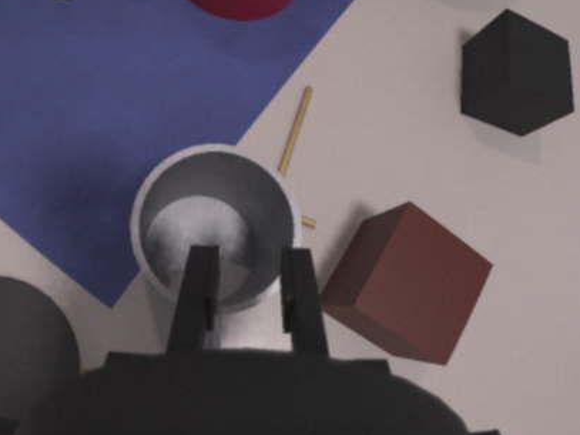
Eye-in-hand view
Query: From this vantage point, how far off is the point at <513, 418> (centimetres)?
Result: Estimated at 30.5 centimetres.
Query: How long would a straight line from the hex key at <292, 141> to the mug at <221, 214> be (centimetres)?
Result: Just about 6.1 centimetres.
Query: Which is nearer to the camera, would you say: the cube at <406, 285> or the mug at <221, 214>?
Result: The cube.
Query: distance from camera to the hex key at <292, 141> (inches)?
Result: The hex key at <292, 141> sits about 11.4 inches away.
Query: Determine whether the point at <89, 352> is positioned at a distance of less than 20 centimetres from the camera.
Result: No
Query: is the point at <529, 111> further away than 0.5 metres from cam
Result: No
